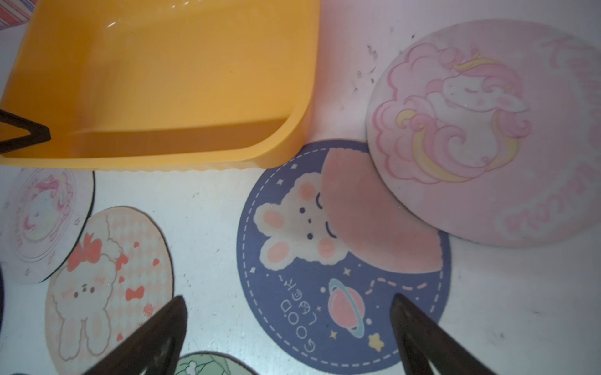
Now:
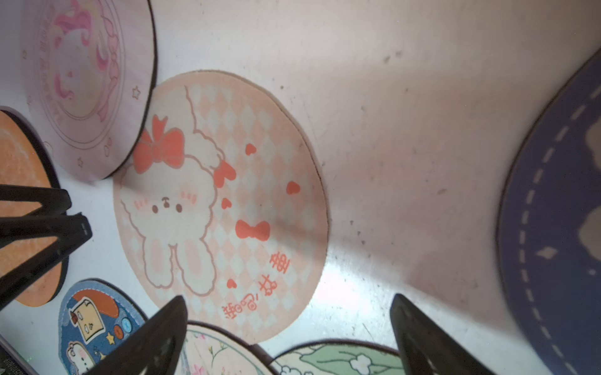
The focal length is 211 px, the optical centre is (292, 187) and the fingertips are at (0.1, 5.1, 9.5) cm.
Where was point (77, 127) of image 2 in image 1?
[32, 247]
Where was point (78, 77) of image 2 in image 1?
[42, 216]
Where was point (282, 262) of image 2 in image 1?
[149, 310]
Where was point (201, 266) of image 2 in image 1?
[101, 330]
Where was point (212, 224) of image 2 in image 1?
[112, 296]
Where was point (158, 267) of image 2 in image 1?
[70, 341]
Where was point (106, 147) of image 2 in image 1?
[50, 258]
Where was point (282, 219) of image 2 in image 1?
[150, 282]
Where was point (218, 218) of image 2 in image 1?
[116, 291]
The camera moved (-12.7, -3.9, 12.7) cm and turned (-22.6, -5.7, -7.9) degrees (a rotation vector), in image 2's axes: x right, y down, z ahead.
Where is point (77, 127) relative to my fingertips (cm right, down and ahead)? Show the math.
Same point in image 1: (32, 247)
Lens distortion: small
With the camera's turn undone = (32, 247) rotated by (22.6, 5.7, 7.9) degrees = (79, 129)
Disparity in x = 79 - 77 = 2 px, too small to triangulate
Depth by eye ≈ 19.1 cm
Right of the camera ≈ -19.5 cm
Down from the camera ≈ -5.1 cm
From the fingertips = (right, down, depth) - fingertips = (-19.5, -5.1, 19.1) - (0.1, 5.1, 9.5) = (-19.6, -10.2, 9.6) cm
Between the fingers? no
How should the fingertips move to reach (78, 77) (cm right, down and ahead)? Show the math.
Same point in image 1: (42, 216)
Lens distortion: small, but non-square pixels can throw off triangulation
Depth by eye ≈ 18.3 cm
Right of the camera ≈ -18.6 cm
Down from the camera ≈ -9.0 cm
From the fingertips = (right, down, depth) - fingertips = (-18.6, -9.0, 18.3) - (0.1, 5.1, 9.5) = (-18.7, -14.1, 8.8) cm
Between the fingers? no
